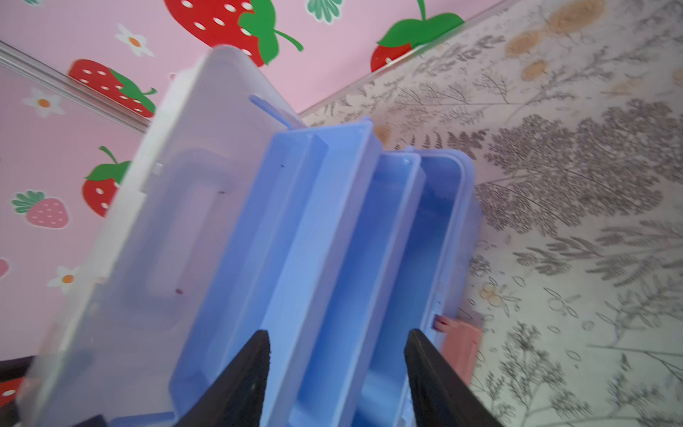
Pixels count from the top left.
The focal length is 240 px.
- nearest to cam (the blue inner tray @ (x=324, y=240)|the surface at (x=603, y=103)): The blue inner tray @ (x=324, y=240).
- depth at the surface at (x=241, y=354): 79 mm.
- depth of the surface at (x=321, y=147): 189 mm.
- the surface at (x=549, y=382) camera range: 161 mm.
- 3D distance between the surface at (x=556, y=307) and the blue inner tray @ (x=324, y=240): 172 mm.
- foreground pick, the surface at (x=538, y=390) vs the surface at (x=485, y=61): The surface at (x=538, y=390).
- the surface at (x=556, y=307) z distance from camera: 171 mm.
